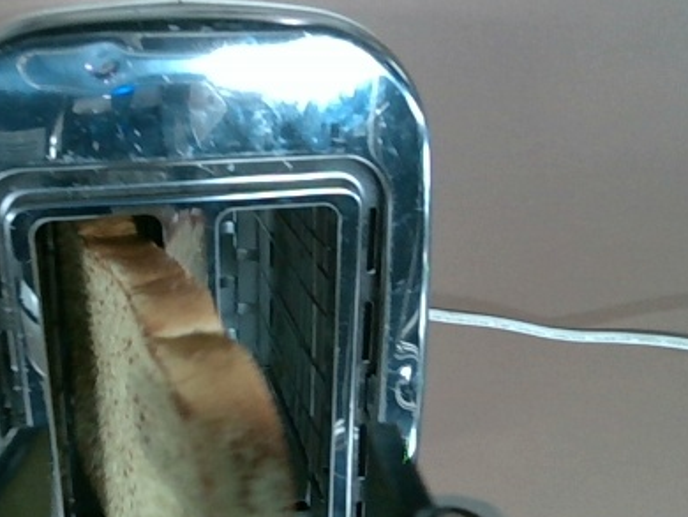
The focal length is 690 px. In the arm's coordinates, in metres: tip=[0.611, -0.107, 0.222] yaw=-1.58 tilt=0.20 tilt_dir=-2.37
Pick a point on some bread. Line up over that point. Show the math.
Bread: at (182, 443)
Spot straight below the gripper: (206, 447)
Error right in the picture ~ -0.006 m
Error up in the picture ~ 0.017 m
Picture right, in the arm's axes = (cos(yaw), sin(yaw)) = (cos(-1.58), sin(-1.58)) = (-0.009, -1.000)
Picture up, in the arm's axes = (-sin(yaw), cos(yaw)) = (1.000, -0.009)
Move = error right * picture right + error up * picture up = -0.006 * (-0.009, -1.000) + 0.017 * (1.000, -0.009) = (0.017, 0.006) m
Goal = tip + move = (0.611, -0.107) + (0.017, 0.006) = (0.628, -0.101) m
Length of the move = sqrt(0.017**2 + 0.006**2) = 0.018 m
Lined up already (within 0.02 m)? 0.018 < 0.02, so yes
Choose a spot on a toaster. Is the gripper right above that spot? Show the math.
Toaster: at (260, 126)
Spot straight below the gripper: (206, 447)
Error right in the picture ~ 0.021 m
Error up in the picture ~ 0.070 m
Picture right, in the arm's axes = (cos(yaw), sin(yaw)) = (cos(-1.58), sin(-1.58)) = (-0.009, -1.000)
Picture up, in the arm's axes = (-sin(yaw), cos(yaw)) = (1.000, -0.009)
Move = error right * picture right + error up * picture up = 0.021 * (-0.009, -1.000) + 0.070 * (1.000, -0.009) = (0.070, -0.022) m
Goal = tip + move = (0.611, -0.107) + (0.070, -0.022) = (0.681, -0.129) m
Length of the move = sqrt(0.070**2 + (-0.022)**2) = 0.073 m
Lined up (within 0.02 m)? 0.073 >= 0.02, so no
